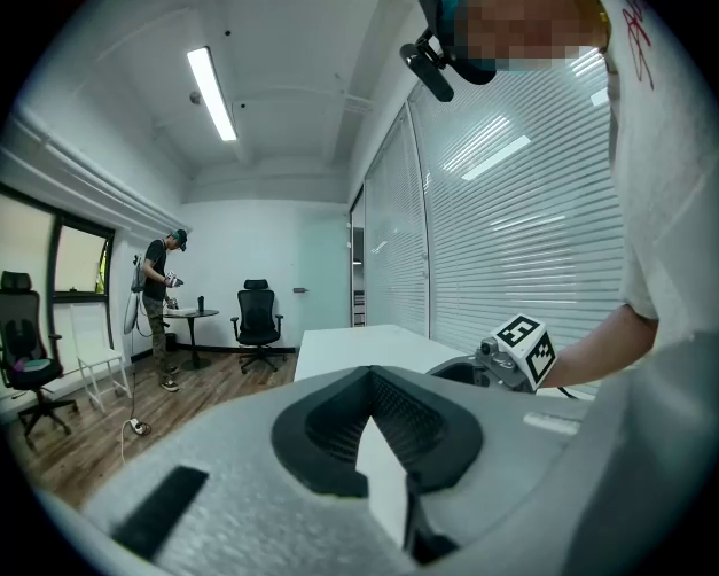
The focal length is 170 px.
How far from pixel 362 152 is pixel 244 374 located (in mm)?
3332

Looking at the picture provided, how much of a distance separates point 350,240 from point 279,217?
129.1 centimetres

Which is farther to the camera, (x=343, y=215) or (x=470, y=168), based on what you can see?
(x=343, y=215)

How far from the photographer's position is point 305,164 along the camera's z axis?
2.840 m

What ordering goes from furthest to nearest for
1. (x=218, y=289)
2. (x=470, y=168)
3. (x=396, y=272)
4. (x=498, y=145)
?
(x=218, y=289)
(x=396, y=272)
(x=470, y=168)
(x=498, y=145)

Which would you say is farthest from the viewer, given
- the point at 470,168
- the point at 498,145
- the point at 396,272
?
the point at 396,272

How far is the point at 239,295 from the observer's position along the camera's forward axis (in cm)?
226.7

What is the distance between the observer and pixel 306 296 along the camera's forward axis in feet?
9.022

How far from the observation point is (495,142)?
41.1 cm

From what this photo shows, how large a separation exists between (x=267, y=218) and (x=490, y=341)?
3.241 meters

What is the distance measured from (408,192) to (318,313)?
2.288 metres

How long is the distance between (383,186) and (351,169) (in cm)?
179.8

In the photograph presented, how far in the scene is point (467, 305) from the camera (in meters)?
0.640

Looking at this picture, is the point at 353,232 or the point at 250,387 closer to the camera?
the point at 250,387

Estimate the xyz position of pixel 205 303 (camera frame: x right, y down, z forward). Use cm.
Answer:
(-255.4, 27.2, 235.3)

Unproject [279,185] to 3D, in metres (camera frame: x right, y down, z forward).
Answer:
(-1.469, -1.848, 2.704)

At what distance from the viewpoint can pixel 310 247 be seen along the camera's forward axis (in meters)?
2.781

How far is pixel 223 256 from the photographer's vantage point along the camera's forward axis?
2.441 metres

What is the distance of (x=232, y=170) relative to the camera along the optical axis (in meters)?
2.483

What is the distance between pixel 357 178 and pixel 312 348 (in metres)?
2.467

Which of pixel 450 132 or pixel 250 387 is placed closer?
pixel 450 132

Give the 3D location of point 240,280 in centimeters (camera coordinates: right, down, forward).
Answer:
(-193.6, -11.1, 251.0)

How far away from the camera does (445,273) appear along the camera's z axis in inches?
29.92
